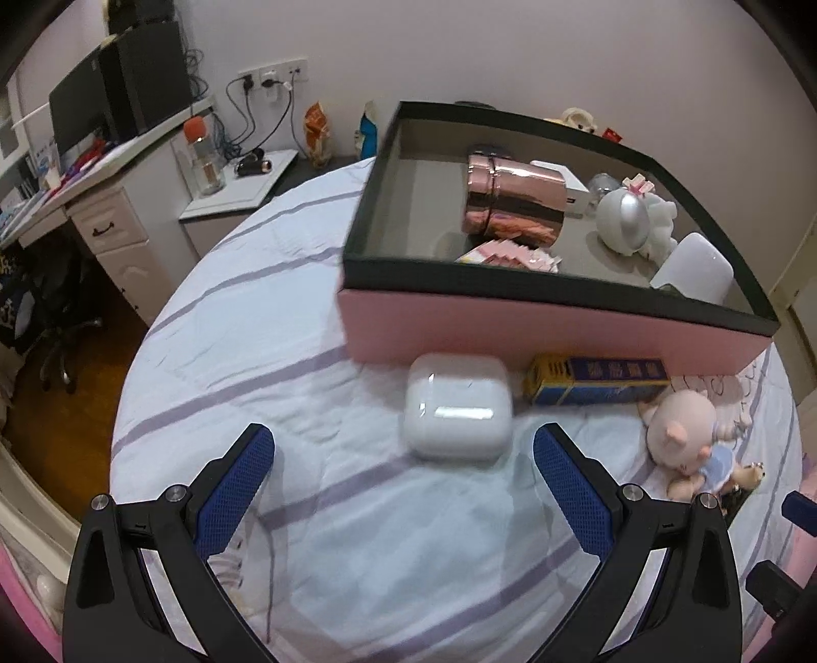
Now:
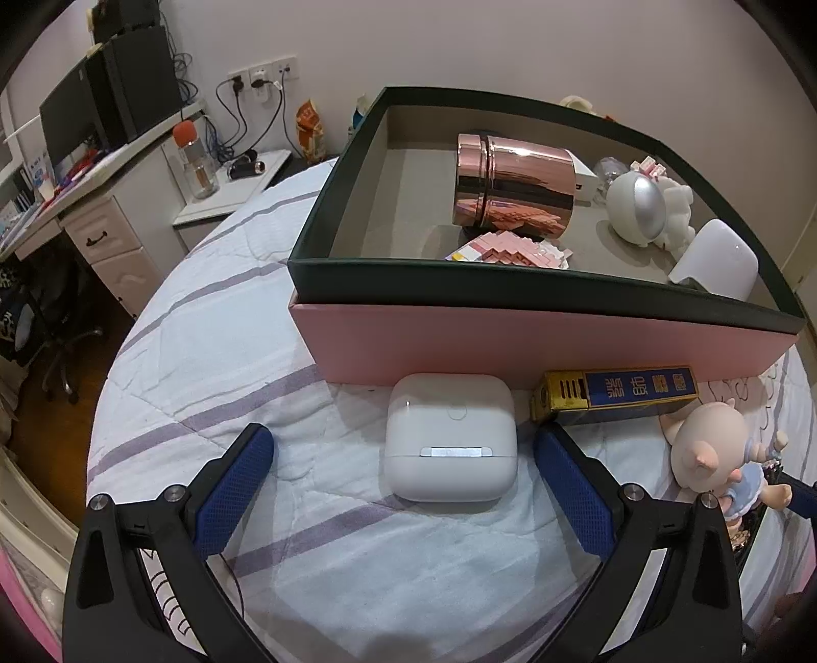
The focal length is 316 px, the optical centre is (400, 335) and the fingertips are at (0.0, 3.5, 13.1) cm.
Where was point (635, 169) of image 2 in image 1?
[625, 186]
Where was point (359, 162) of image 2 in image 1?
[382, 173]
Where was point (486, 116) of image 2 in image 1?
[491, 132]
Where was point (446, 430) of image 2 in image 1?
[455, 400]
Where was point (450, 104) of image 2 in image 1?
[458, 120]
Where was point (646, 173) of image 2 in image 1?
[635, 189]
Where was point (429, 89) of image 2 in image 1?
[440, 105]
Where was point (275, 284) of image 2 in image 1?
[302, 276]
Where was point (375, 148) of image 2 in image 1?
[392, 159]
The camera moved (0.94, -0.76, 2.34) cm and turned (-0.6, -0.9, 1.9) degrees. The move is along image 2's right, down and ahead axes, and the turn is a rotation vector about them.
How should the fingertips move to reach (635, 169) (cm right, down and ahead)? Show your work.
Same point in image 1: (625, 186)
Lens distortion: too large to triangulate
Estimated depth ≈ 17.7 cm
Right of the camera ≈ 19.3 cm
Down from the camera ≈ -13.6 cm
From the fingertips = (right, down, depth) − fingertips = (19.3, -13.6, 17.7) − (0.0, 3.5, 13.1) = (19.3, -17.1, 4.6) cm
If I closed now, would that point be between the fingertips? no
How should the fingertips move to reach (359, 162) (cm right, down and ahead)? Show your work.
Same point in image 1: (382, 173)
Lens distortion: too large to triangulate
Estimated depth ≈ 13.7 cm
Right of the camera ≈ -2.0 cm
Down from the camera ≈ -8.5 cm
From the fingertips = (right, down, depth) − fingertips = (-2.0, -8.5, 13.7) − (0.0, 3.5, 13.1) = (-2.0, -12.0, 0.6) cm
If I closed now, would that point be between the fingertips? no
